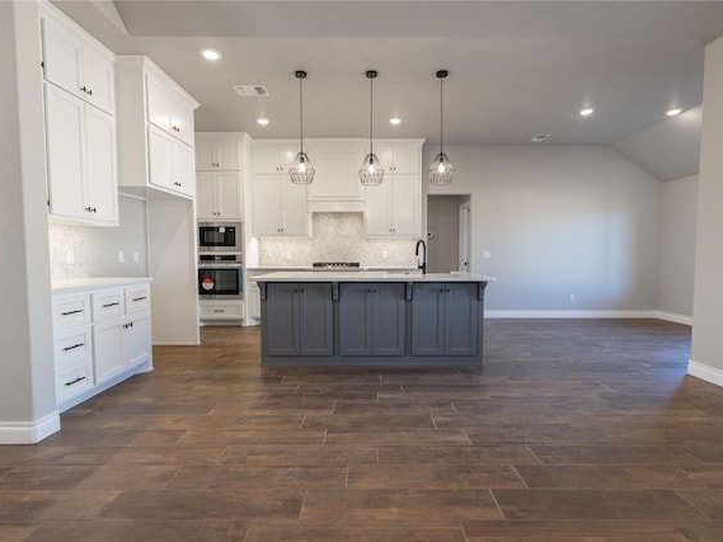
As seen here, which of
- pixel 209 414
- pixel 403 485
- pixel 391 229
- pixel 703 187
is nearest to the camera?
pixel 403 485

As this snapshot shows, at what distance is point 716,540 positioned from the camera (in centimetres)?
150

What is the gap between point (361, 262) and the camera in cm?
654

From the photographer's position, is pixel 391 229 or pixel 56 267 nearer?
pixel 56 267

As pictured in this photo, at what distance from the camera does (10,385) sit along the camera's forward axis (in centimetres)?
232

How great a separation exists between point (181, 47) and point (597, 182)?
6.62 meters

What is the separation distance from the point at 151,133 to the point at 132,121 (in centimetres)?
19

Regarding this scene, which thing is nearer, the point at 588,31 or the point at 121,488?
the point at 121,488

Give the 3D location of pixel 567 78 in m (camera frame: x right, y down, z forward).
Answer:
(2.22, -2.08, 3.86)

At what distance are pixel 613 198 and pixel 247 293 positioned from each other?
659cm

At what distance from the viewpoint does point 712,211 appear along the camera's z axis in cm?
321

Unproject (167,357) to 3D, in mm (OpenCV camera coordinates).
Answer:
(-2260, 1007, 4268)

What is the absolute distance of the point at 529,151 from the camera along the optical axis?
21.0 feet

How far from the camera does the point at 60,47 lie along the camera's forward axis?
2856 millimetres

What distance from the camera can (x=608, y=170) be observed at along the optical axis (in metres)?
6.36

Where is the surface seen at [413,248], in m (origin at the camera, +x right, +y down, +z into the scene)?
(0.93, -0.41, 6.46)

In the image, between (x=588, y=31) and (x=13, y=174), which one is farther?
(x=588, y=31)

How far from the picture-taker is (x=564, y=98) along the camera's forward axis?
4.38 metres

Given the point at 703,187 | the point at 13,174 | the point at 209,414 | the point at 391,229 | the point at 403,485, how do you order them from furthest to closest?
the point at 391,229
the point at 703,187
the point at 209,414
the point at 13,174
the point at 403,485

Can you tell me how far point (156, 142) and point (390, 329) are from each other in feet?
10.3

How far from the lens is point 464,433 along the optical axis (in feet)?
7.85

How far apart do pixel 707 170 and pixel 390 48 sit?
3.10m

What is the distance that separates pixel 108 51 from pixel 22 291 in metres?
2.42
